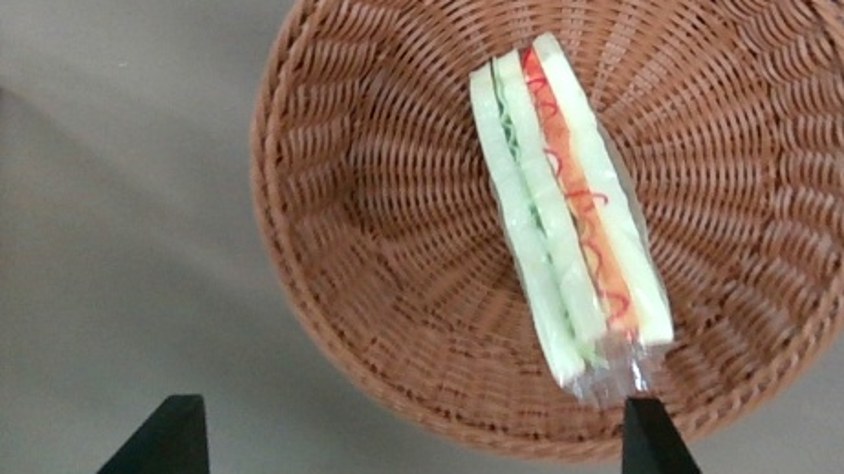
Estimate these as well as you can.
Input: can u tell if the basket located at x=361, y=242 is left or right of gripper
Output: Confirmed: left.
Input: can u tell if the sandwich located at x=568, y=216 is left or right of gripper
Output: Confirmed: right.
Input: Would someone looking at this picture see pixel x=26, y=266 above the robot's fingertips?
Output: Yes.
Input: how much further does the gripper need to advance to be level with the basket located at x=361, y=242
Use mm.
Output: Something like 222 millimeters.
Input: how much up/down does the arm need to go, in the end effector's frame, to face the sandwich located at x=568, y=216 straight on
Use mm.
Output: A correction of 17 millimeters up.
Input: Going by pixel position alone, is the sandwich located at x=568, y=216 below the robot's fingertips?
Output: No.
